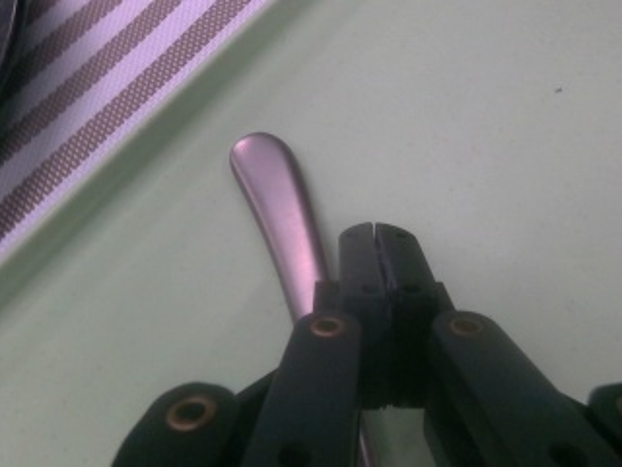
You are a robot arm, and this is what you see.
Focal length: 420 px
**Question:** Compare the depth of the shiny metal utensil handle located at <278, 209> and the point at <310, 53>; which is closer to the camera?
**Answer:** shiny metal utensil handle located at <278, 209>

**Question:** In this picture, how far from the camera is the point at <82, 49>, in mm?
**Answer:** 161

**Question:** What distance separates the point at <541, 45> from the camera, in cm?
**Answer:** 13.6

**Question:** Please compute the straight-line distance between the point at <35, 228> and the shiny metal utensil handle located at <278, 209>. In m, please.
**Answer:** 0.068

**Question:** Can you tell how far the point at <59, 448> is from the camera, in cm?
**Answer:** 10.8

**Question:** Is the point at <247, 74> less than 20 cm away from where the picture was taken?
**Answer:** Yes

